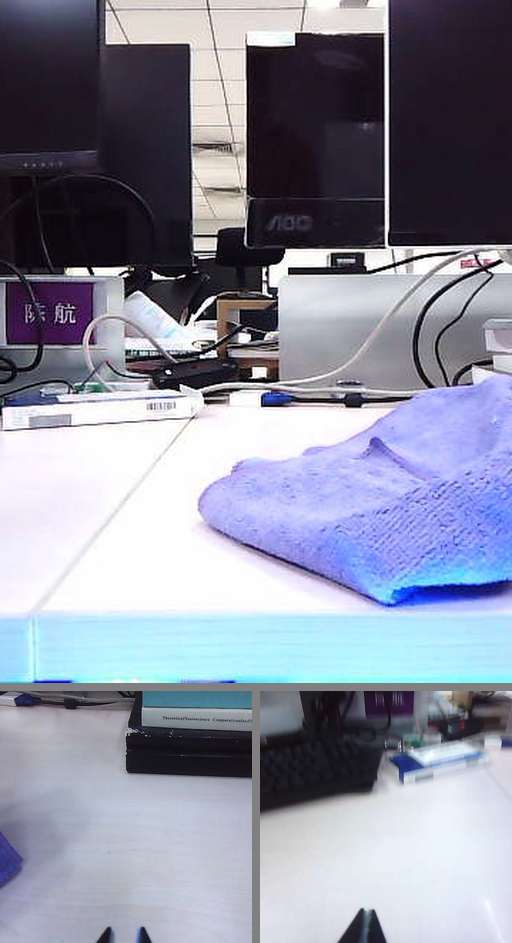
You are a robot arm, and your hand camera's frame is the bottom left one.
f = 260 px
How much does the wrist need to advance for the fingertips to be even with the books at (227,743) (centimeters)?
Approximately 27 cm.
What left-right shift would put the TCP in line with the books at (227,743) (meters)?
Close to 0.10 m to the right.
